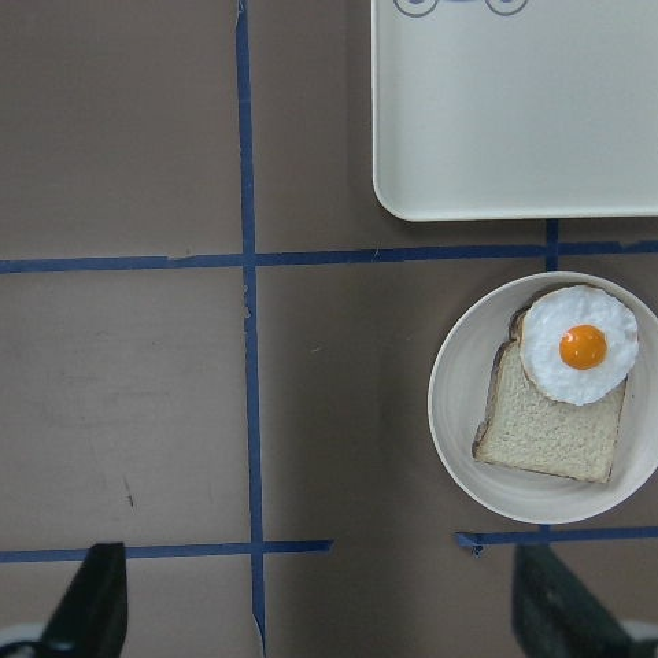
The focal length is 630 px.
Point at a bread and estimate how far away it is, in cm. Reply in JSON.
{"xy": [528, 432], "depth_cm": 50.5}
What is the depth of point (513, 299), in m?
0.50
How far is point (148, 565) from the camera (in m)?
0.53
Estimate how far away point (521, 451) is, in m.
0.51
